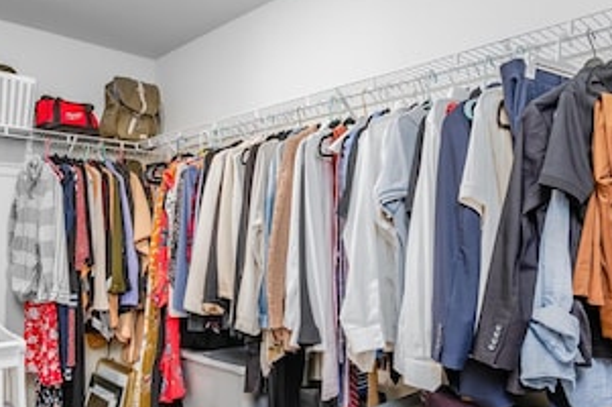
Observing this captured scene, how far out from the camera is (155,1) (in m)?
2.67

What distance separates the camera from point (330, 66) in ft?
7.92

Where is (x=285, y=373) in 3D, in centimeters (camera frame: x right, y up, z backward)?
(-8, -63, -190)

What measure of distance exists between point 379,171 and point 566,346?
2.15 feet

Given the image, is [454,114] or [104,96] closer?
[454,114]

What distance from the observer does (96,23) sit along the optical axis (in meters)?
2.91

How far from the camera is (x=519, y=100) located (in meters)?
1.35

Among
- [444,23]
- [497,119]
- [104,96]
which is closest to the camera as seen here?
[497,119]

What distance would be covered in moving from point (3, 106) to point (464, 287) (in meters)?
2.30

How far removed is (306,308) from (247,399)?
633mm

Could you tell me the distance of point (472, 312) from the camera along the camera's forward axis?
1270mm

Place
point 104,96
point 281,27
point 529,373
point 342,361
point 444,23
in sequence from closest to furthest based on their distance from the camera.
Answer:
point 529,373
point 342,361
point 444,23
point 281,27
point 104,96

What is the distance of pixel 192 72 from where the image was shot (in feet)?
10.5

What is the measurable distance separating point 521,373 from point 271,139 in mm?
1187

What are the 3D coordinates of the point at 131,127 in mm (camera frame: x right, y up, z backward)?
(-1031, 434, -3065)

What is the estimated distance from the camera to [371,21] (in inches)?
89.5

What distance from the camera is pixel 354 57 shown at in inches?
91.1

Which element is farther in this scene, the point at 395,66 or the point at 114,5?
the point at 114,5

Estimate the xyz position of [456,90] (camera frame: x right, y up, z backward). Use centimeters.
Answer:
(48, 36, -180)

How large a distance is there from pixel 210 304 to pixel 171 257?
1.39 ft

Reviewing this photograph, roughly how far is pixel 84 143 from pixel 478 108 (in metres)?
2.32

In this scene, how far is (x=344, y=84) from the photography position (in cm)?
232
